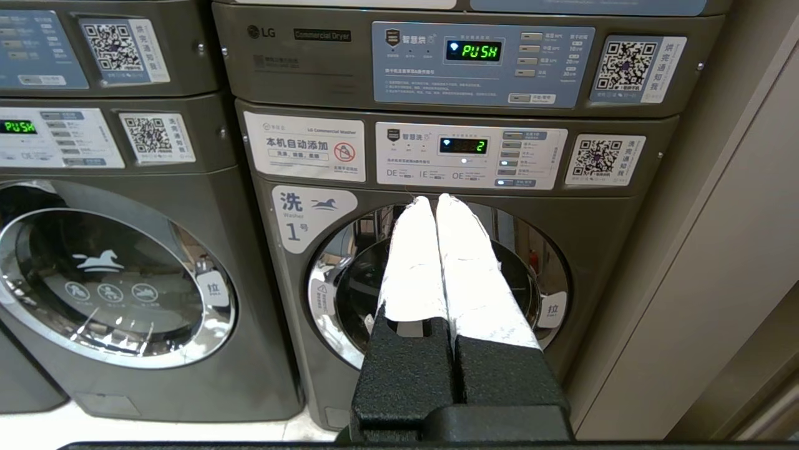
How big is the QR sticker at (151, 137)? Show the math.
Real size ≈ 9.6 cm
Endpoints: (128, 138), (188, 137)
Size in pixels = √((188 - 128)² + (138 - 137)²) = 60 px
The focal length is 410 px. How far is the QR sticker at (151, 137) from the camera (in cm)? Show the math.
Distance from the camera = focal length · real size / size in pixels = 410 · 9.6 / 60 = 65.6 cm
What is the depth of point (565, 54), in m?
0.525
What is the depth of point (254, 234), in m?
0.823
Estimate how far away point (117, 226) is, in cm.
78.5
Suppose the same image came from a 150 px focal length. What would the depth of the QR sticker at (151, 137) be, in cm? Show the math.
Distance from the camera = focal length · real size / size in pixels = 150 · 9.6 / 60 = 24.0 cm
